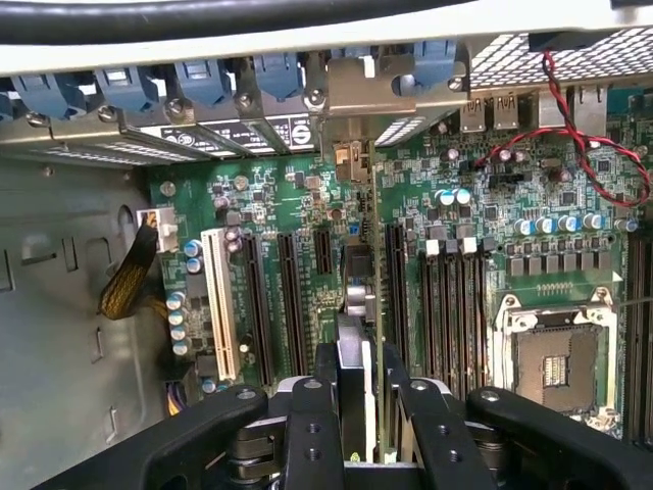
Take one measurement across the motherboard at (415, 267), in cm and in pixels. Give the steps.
True size ≈ 27.0 cm
Endpoints: (179, 244), (631, 289)
Apparent size = √((631 − 179)² + (289 − 244)²) = 454 px
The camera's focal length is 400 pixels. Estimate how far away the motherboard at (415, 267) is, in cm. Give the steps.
Depth = focal length × true size ÷ apparent size = 400 × 27.0 ÷ 454 = 23.8 cm
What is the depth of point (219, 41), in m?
0.075
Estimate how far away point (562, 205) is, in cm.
23.0
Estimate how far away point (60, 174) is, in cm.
16.2
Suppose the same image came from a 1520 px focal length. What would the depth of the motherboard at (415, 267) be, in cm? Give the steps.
Depth = focal length × true size ÷ apparent size = 1520 × 27.0 ÷ 454 = 90.4 cm
